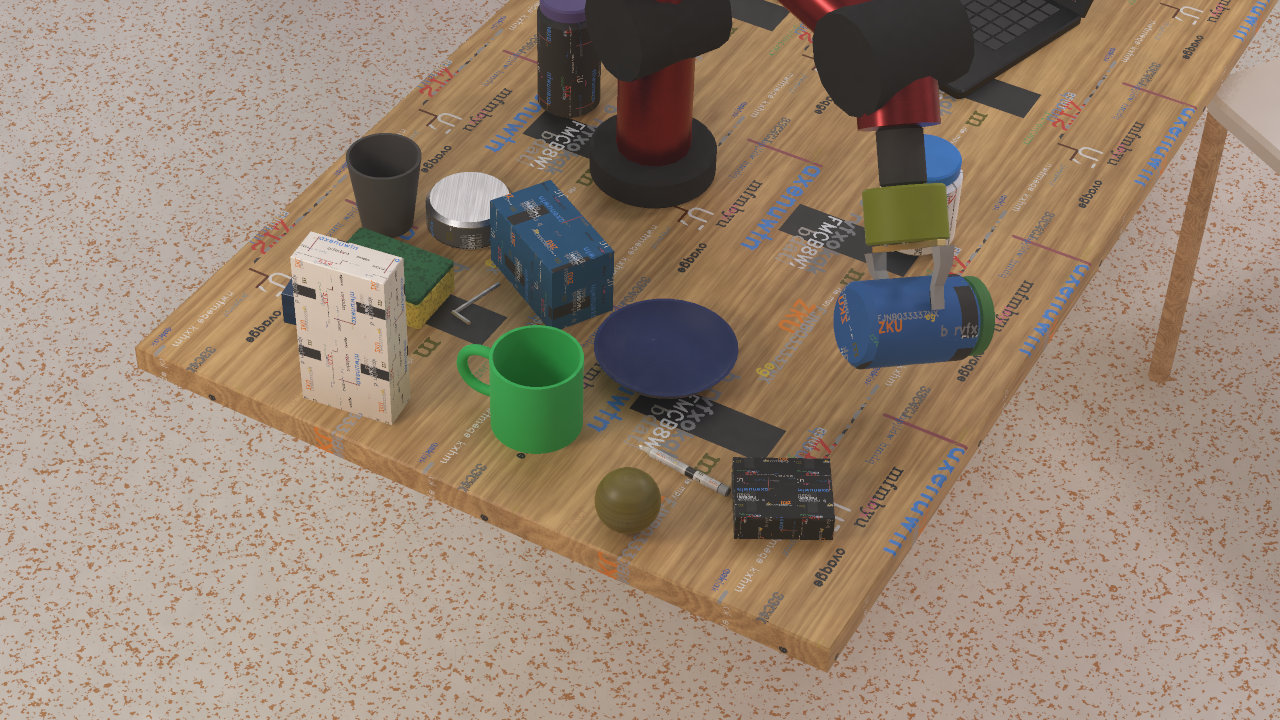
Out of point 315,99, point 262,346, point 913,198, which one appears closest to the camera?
point 913,198

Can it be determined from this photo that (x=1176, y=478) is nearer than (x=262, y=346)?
No

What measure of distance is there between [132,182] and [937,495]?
166.7 cm

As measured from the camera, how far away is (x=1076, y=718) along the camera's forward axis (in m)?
2.815

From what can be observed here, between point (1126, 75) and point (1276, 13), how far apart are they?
133.7cm

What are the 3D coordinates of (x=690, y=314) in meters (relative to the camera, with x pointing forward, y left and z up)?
(2.301, -0.047, 0.042)

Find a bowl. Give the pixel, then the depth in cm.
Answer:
[666,348], 228.6 cm

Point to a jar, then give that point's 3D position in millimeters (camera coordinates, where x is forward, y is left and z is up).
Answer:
(910, 322), at (2128, -232, 32)

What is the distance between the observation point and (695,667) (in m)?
2.855

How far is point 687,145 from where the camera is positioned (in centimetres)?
244.2

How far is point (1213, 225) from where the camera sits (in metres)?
3.467

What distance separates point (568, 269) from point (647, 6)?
25.9cm

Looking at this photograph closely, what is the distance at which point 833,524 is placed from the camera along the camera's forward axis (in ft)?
6.908

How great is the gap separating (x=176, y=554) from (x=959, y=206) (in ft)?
3.534

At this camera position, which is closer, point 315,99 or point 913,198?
point 913,198

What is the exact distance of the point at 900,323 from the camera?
2.124 meters

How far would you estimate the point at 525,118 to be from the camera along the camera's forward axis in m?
2.542

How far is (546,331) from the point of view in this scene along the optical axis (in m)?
2.194

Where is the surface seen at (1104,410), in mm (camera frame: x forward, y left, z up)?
(3187, -597, -65)
